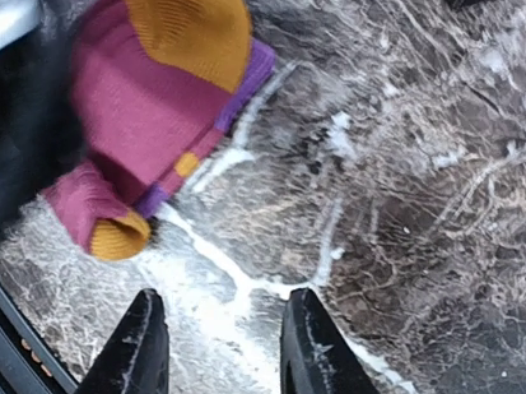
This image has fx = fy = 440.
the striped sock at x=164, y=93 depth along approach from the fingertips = 11 centimeters.
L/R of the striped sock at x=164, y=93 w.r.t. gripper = Left.
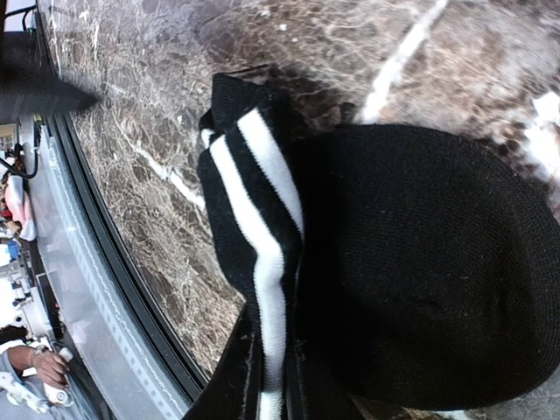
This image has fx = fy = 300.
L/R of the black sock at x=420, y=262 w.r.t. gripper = Right.
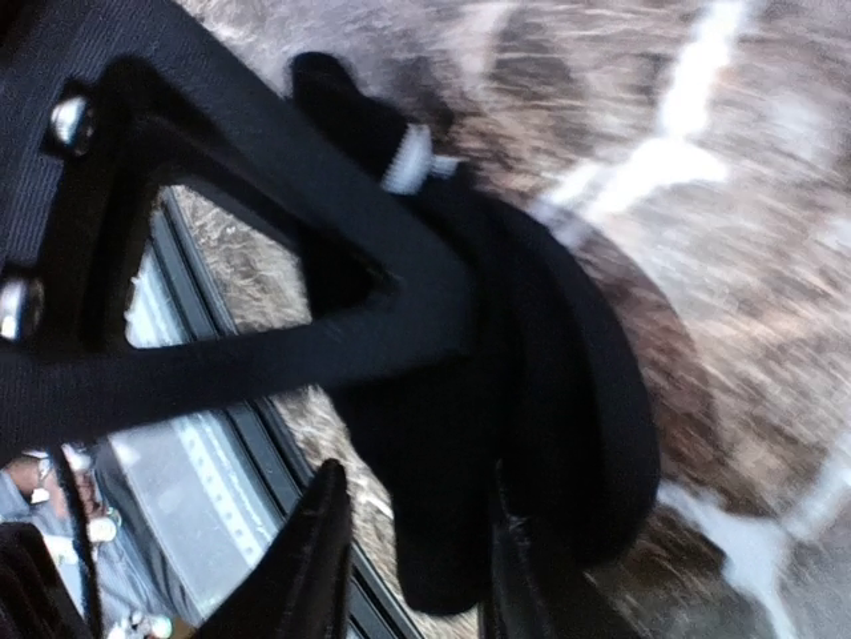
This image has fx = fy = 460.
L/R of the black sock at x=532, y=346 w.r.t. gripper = Right.
